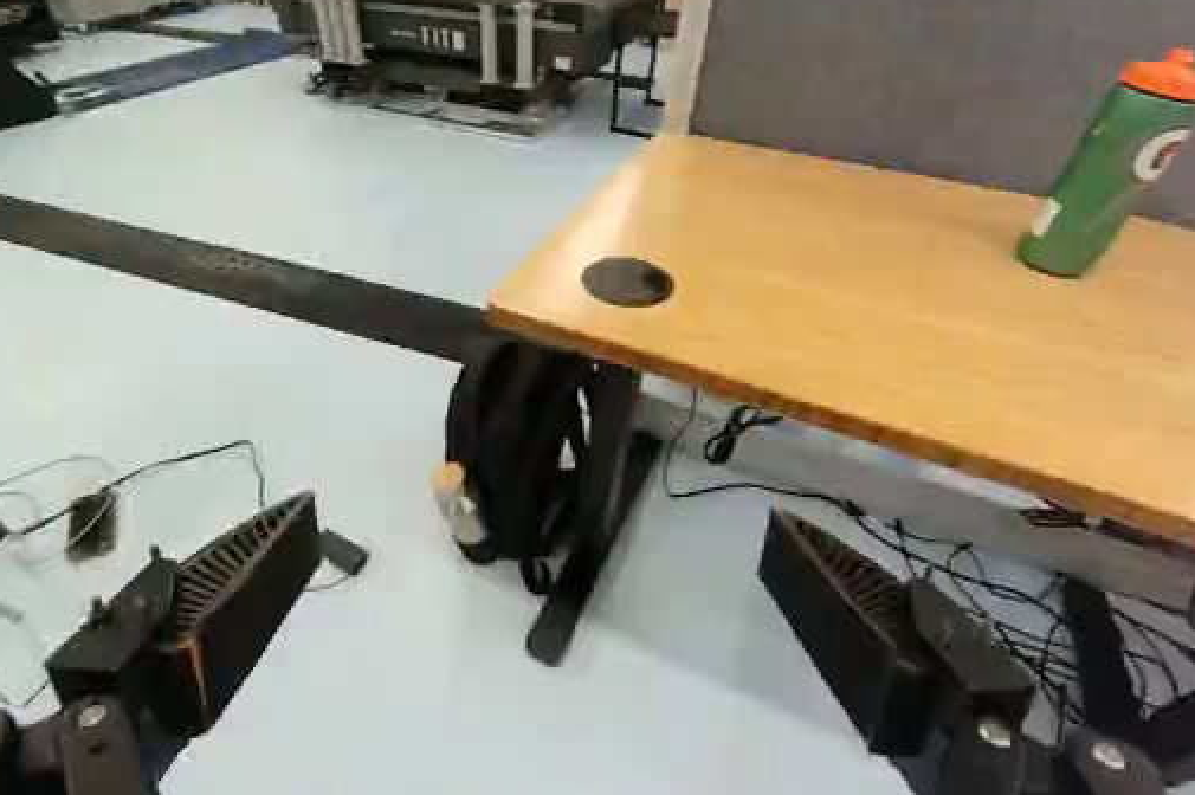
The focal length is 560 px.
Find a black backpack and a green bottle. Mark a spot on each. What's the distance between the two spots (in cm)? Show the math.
Black backpack: at (514, 424), depth ≈ 91.8 cm
Green bottle: at (1141, 126), depth ≈ 49.3 cm
Offset in the image plane ≈ 66.1 cm
Depth offset = 91.8 - 49.3 = 42.5 cm
Distance = √(offset in the image plane² + depth offset²) = √(66.1² + 42.5²) = 78.6 cm
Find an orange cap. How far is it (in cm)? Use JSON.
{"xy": [1172, 79], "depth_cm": 47.1}
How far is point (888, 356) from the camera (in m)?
0.479
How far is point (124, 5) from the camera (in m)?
4.717
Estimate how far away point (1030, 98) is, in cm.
73.0
